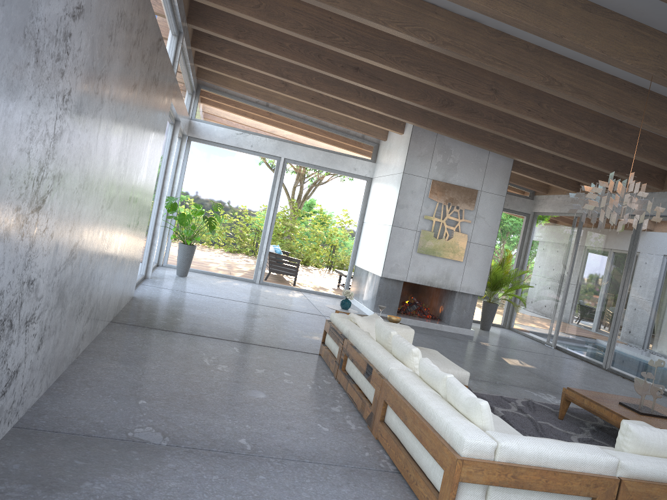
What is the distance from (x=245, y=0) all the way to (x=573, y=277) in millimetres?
8234

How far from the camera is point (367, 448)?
4021 mm

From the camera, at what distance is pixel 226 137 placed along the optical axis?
1173 cm

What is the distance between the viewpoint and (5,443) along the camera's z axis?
3030 mm

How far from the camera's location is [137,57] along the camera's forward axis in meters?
4.73

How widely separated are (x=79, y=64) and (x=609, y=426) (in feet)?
19.3

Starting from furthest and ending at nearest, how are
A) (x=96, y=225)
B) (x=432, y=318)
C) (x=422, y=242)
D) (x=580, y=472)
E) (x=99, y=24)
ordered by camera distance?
1. (x=432, y=318)
2. (x=422, y=242)
3. (x=96, y=225)
4. (x=99, y=24)
5. (x=580, y=472)

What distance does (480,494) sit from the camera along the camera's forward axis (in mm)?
3048

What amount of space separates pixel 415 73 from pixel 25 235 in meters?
5.50

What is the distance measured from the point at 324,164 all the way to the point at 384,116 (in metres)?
1.99

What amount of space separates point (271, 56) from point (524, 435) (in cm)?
676

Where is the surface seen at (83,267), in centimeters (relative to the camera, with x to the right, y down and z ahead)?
(-185, 13, 426)

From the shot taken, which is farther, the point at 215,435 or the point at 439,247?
the point at 439,247

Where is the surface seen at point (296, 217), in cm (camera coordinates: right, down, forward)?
(-79, -69, 1219)

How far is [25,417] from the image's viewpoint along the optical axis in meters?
3.39

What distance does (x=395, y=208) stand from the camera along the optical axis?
1037cm

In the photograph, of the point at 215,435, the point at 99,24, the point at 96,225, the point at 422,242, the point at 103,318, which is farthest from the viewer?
the point at 422,242

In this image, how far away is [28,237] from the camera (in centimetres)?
286

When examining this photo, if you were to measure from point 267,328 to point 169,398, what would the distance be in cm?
335

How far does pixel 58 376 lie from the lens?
13.6ft

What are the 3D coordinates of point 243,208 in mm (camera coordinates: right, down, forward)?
(-1855, -870, 11967)

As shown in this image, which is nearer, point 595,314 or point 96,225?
point 96,225

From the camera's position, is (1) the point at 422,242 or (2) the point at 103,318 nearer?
(2) the point at 103,318
